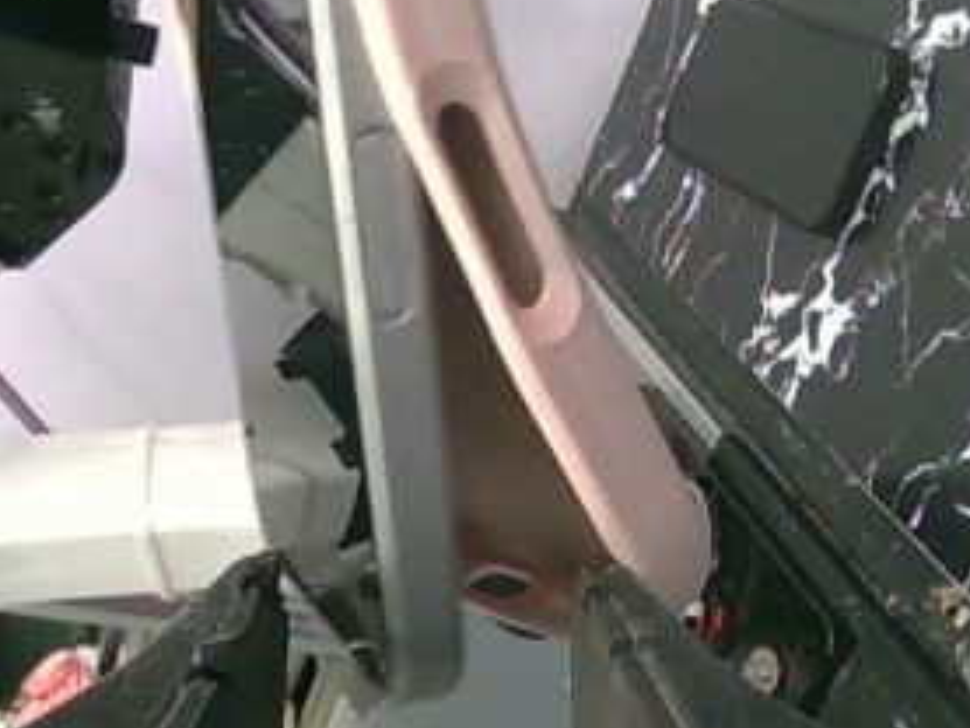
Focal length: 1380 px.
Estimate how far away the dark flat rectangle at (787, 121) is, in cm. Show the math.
Actual span ≈ 7.7 cm
Opposite edges: (753, 201), (830, 25)
Apparent span = √((830 − 753)² + (201 − 25)²) = 192 px
Depth = focal length × actual span ÷ apparent span = 1380 × 7.7 ÷ 192 = 55.3 cm
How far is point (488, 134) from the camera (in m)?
0.126
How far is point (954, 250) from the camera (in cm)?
46.8
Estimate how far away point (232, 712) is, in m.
0.110
